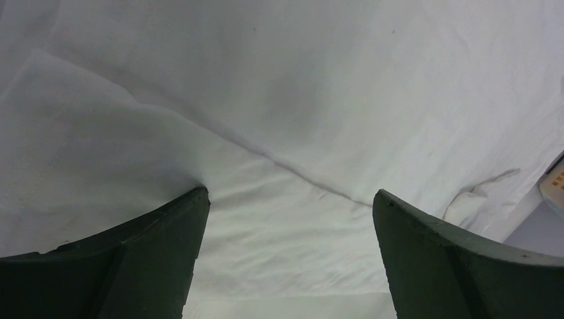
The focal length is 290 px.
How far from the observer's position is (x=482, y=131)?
0.933 feet

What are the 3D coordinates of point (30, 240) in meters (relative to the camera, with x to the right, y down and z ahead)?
(-0.105, 0.033, 0.117)

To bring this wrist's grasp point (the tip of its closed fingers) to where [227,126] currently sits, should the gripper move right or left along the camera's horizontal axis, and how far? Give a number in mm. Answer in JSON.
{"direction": "left", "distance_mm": 28}

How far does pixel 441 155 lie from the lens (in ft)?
0.871

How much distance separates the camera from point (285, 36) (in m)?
0.125

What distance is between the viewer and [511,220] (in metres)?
0.604

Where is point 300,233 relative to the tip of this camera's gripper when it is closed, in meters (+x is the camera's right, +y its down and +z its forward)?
(0.010, 0.036, 0.064)

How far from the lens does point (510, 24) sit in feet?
0.680

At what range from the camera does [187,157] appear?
13.3cm

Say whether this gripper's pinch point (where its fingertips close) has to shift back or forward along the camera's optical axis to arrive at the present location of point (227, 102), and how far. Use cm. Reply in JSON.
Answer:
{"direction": "back", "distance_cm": 2.2}

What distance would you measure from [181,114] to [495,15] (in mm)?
215

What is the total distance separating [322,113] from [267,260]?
0.116m

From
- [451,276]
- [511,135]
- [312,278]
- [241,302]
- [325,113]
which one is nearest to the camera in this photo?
[451,276]

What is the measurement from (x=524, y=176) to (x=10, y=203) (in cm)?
59.6

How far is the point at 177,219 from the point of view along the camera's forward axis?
0.113 meters

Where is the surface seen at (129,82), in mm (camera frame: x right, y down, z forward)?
(-57, -28, 104)

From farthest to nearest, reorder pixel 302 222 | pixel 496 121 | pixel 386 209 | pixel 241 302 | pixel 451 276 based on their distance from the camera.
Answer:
pixel 496 121 > pixel 241 302 > pixel 302 222 > pixel 386 209 > pixel 451 276

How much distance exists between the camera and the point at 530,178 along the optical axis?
480 millimetres

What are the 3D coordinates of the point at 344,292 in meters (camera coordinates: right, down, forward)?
(0.064, 0.148, 0.318)

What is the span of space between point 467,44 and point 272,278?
0.222 metres

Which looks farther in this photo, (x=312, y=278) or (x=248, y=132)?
(x=312, y=278)

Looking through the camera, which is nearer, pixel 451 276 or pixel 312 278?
pixel 451 276

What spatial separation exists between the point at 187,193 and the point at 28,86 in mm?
69

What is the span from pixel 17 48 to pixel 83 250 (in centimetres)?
6.4

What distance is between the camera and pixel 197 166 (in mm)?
138

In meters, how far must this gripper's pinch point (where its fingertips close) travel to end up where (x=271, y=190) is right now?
0.025

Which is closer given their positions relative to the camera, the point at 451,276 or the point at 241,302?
the point at 451,276
